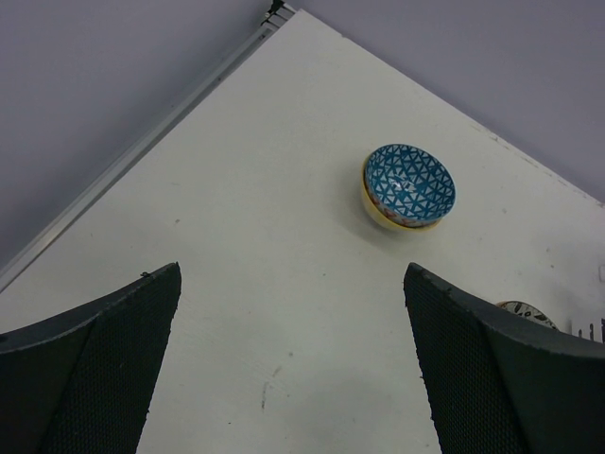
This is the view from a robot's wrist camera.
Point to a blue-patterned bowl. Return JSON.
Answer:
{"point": [408, 184]}
